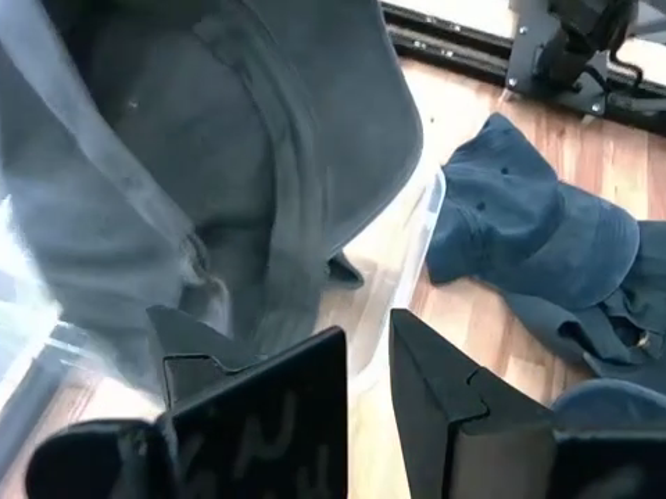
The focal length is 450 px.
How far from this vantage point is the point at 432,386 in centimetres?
6.9

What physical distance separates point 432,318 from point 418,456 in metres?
0.365

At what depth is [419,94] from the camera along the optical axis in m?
0.574

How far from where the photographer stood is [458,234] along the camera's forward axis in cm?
43.3

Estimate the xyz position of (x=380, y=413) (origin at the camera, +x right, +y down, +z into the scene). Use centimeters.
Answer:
(0.6, 2.2, 5.8)

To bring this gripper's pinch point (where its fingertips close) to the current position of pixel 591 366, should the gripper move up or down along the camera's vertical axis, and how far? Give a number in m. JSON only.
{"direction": "down", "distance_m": 0.088}

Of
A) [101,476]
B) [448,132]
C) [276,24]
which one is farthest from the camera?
[448,132]

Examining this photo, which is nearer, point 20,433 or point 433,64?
point 20,433

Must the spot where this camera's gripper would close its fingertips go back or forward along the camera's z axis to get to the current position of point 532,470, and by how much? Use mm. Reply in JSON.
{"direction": "back", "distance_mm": 67}

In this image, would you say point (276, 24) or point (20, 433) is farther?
point (20, 433)

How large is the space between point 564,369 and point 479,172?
0.214 meters

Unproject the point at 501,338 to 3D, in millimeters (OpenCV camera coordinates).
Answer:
(164, 87, 426)

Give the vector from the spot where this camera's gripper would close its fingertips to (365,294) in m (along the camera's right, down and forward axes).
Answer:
(0.016, 0.024, 0.330)

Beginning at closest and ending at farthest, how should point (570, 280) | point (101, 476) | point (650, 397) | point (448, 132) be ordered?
1. point (101, 476)
2. point (650, 397)
3. point (570, 280)
4. point (448, 132)

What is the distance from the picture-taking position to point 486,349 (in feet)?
1.379

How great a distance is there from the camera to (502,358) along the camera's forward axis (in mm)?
417

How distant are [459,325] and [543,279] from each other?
0.093 m

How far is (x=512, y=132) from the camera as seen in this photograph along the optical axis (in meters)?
0.469

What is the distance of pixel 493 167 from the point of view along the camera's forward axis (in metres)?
0.475

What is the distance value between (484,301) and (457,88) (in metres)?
0.301

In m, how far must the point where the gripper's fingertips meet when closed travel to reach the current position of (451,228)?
0.344

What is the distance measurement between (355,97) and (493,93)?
0.384 metres

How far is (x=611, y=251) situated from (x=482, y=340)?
15.1 cm

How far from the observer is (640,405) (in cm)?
34.4

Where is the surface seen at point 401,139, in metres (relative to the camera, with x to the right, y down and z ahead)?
(0.044, -0.070, 0.285)

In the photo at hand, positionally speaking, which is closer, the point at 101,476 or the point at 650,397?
the point at 101,476

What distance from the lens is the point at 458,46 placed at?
1.981ft
